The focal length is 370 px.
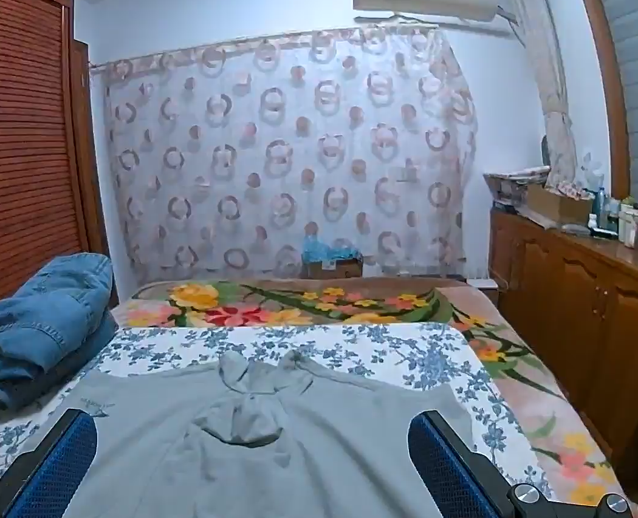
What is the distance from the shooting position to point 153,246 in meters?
2.176

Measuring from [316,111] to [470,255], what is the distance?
3.895 feet

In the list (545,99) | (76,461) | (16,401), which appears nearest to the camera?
(76,461)

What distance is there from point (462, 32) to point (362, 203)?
125.6 centimetres

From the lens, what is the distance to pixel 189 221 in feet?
7.018

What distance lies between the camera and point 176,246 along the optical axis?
2172 mm

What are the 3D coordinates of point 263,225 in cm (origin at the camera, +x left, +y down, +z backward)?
(31.1, -19.1, -213.6)

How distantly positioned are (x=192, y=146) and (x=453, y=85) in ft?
5.064

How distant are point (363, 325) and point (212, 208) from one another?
1.820 m

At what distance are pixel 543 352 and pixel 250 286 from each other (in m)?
1.342

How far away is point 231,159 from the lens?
6.758 feet

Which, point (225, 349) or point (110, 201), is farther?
point (110, 201)

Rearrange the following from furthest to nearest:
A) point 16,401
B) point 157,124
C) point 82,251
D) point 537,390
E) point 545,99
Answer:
point 157,124 > point 545,99 > point 82,251 > point 537,390 > point 16,401

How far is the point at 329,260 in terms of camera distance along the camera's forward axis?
1.965 meters

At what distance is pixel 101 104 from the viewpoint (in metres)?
1.980

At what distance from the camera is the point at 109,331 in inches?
18.75

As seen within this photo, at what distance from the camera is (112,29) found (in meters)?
1.895

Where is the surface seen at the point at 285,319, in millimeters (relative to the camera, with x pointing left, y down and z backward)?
(108, 194, -1211)

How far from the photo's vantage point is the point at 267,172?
207.4 centimetres

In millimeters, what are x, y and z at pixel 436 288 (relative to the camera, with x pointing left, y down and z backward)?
(-460, 104, -1429)

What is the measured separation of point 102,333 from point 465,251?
2.041 meters

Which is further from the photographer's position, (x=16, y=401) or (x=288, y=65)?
(x=288, y=65)

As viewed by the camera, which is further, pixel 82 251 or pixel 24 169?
pixel 82 251
